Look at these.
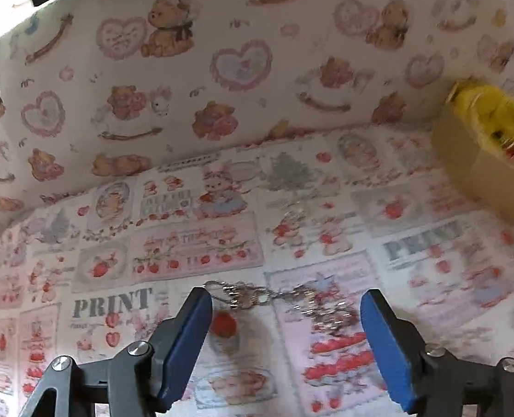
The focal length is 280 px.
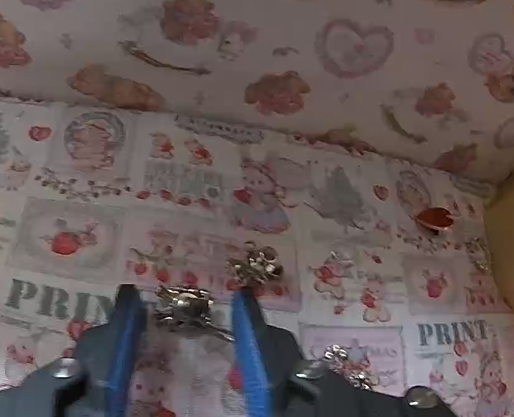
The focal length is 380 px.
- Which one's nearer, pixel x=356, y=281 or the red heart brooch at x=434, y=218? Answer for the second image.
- pixel x=356, y=281
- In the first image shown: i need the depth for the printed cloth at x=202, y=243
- ~149 mm
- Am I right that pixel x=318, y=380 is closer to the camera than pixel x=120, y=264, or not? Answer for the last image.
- yes
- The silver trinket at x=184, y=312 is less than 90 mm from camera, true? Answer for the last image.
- no
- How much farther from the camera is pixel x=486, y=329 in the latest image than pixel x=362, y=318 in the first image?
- 70 mm
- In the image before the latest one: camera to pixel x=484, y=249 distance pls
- ~124 mm
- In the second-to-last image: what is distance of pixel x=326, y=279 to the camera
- ~131 mm
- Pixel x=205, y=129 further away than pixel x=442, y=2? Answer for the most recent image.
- yes
